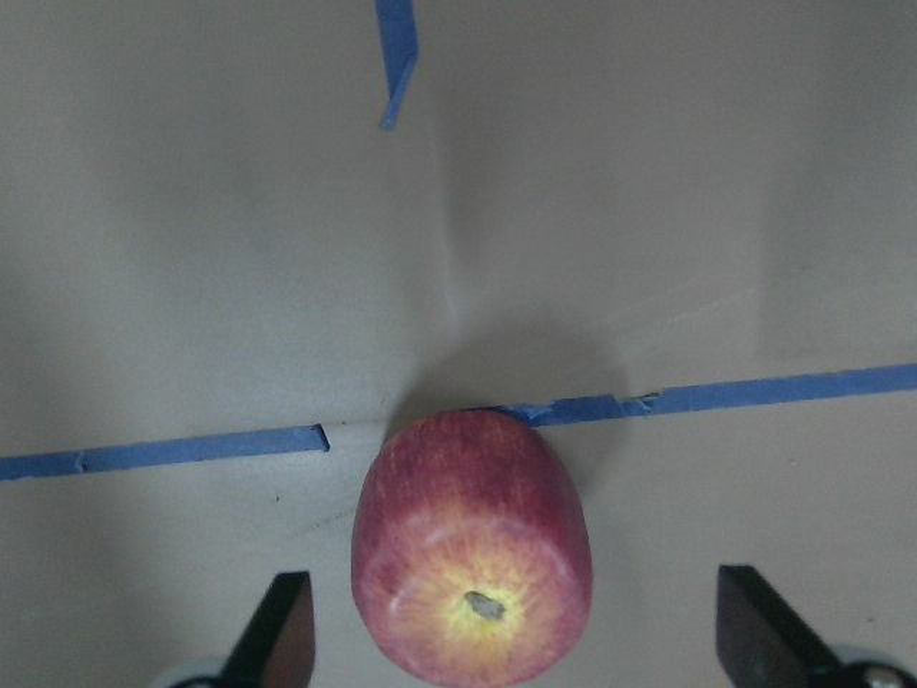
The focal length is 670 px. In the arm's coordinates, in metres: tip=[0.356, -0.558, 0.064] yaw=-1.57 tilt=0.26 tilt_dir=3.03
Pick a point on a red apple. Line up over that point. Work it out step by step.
Red apple: pixel (473, 562)
Where the gripper would land: (508, 548)
Offset right in the picture: about -0.009 m
Offset up in the picture: about -0.004 m
Picture right, in the arm's axes = (cos(yaw), sin(yaw)) = (cos(-1.57), sin(-1.57)) = (0.001, -1.000)
Picture up, in the arm's axes = (-sin(yaw), cos(yaw)) = (1.000, 0.001)
Move = offset right * picture right + offset up * picture up = -0.009 * (0.001, -1.000) + (-0.004) * (1.000, 0.001) = (-0.004, 0.009) m
Target = tip + move = (0.356, -0.558) + (-0.004, 0.009) = (0.352, -0.549) m
Length of the move = sqrt((-0.004)^2 + 0.009^2) = 0.010 m
Lined up already (within 0.02 m)? 0.010 < 0.02, so yes
